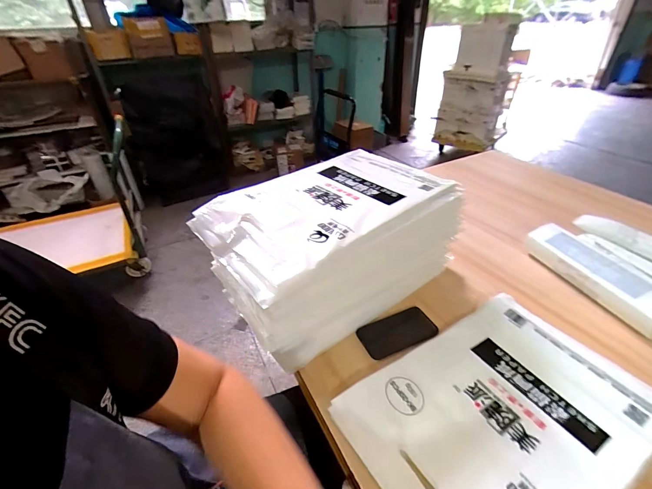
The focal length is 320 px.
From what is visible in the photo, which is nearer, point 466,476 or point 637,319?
point 466,476

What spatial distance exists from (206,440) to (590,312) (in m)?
0.76

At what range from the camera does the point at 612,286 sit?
638 millimetres

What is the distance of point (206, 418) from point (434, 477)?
1.034 ft

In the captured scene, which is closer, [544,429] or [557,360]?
[544,429]

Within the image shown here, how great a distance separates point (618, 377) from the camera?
53.6 centimetres

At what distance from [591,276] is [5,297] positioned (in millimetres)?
872

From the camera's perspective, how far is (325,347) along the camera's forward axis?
1.971 ft

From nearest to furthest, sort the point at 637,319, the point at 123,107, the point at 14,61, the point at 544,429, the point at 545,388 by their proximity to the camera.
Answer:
the point at 544,429
the point at 545,388
the point at 637,319
the point at 14,61
the point at 123,107

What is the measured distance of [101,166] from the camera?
239.8 centimetres

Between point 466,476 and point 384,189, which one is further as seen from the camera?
point 384,189

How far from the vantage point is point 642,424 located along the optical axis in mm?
470

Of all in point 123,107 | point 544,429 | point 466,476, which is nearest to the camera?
point 466,476

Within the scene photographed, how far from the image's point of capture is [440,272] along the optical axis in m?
0.78

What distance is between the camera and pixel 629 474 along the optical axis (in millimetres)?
429

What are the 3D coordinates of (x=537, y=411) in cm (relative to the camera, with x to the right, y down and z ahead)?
(32.5, 25.7, 49.9)

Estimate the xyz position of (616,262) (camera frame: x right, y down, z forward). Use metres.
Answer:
(0.618, 0.039, 0.690)

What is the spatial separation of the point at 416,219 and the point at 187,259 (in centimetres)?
187.1

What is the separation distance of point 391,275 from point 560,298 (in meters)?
0.41

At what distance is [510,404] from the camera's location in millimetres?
508

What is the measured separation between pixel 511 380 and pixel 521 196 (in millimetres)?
747

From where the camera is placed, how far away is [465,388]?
0.53 metres

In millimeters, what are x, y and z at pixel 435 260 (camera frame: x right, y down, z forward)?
(247, 37, 734)
